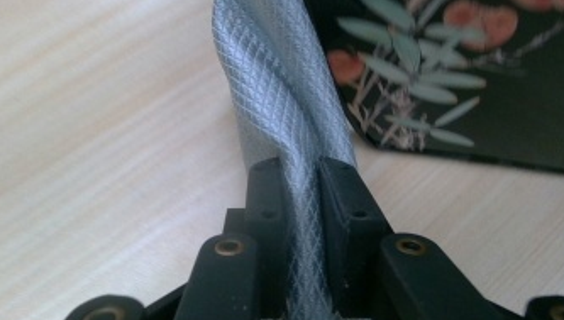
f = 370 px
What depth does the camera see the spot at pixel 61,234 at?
Approximately 14.6 cm
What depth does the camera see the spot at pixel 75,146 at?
Approximately 15.8 cm
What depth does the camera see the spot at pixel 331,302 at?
Approximately 8.7 cm
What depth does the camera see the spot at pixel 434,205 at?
Approximately 16.3 cm
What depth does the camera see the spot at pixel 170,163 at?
Approximately 15.9 cm
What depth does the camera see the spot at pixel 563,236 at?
Approximately 16.3 cm
